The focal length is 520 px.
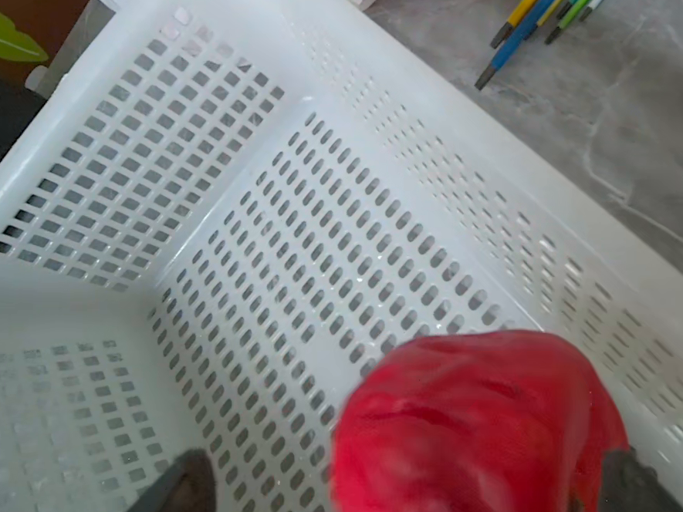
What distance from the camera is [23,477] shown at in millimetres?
273

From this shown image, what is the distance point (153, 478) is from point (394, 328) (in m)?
0.15

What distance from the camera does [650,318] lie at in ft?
0.44

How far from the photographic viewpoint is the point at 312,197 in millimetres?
313

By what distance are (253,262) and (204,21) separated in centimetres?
13.3

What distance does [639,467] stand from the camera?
8.7 cm

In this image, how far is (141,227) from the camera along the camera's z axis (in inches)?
13.55

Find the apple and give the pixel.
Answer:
(473,476)

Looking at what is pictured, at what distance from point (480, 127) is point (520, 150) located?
1.5cm

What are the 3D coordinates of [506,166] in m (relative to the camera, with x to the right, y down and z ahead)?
(0.051, -0.026, 0.153)

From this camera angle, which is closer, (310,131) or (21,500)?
(21,500)

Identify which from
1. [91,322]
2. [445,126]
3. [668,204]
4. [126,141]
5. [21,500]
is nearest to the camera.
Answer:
[445,126]

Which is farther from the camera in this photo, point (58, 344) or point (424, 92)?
point (58, 344)

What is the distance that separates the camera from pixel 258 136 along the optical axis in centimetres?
33.6

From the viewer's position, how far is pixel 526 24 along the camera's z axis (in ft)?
0.84

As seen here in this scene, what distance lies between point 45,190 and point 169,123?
72mm

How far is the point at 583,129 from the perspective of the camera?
245mm

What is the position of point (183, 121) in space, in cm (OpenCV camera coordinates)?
(-9.2, -7.6, 31.2)
